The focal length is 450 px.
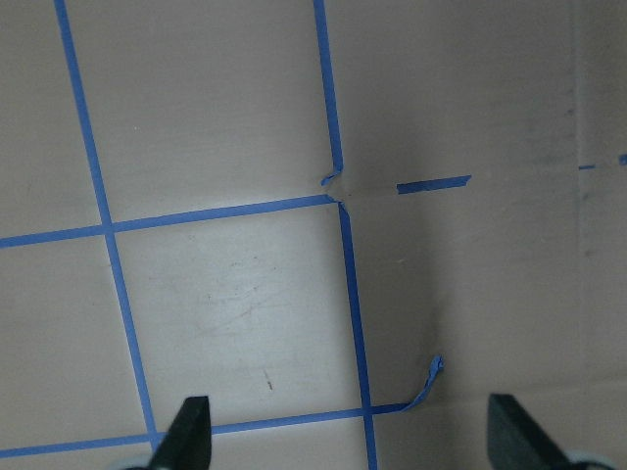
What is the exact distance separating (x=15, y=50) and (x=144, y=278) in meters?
0.25

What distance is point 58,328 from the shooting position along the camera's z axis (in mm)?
486

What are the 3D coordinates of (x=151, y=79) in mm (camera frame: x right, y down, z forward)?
(-161, -150, 438)

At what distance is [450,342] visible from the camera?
0.49 metres

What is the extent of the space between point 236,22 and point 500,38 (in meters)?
0.25

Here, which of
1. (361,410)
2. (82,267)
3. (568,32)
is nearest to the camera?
(568,32)

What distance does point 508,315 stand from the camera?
19.05 inches

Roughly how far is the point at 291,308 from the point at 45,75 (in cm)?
33.4

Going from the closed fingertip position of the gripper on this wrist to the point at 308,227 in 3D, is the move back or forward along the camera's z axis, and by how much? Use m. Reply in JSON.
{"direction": "forward", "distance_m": 0.306}

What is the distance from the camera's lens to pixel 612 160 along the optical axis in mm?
453

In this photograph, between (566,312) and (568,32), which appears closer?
(568,32)

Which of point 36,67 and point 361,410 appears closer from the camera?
point 36,67

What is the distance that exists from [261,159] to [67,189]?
0.654ft

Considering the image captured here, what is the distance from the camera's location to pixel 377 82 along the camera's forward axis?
439 mm

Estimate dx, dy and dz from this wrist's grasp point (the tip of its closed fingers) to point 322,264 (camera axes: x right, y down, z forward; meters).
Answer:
(-0.007, -0.027, 0.313)

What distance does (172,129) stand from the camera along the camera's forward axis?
0.45m

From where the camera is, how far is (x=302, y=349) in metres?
0.49

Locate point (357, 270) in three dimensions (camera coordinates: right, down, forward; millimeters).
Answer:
(41, 38, 474)

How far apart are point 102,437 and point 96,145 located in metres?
0.32

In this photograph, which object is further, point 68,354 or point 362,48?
point 68,354

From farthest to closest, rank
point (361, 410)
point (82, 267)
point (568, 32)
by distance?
1. point (361, 410)
2. point (82, 267)
3. point (568, 32)

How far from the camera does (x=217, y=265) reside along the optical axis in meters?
0.47

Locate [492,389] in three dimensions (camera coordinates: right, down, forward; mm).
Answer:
(193, 171, 500)

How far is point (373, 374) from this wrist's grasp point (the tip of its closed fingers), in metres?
0.35

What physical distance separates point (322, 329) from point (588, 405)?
310 millimetres

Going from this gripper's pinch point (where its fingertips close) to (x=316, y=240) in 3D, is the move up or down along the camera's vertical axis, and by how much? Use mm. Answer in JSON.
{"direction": "up", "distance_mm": 52}

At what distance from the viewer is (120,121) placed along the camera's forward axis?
1.462ft
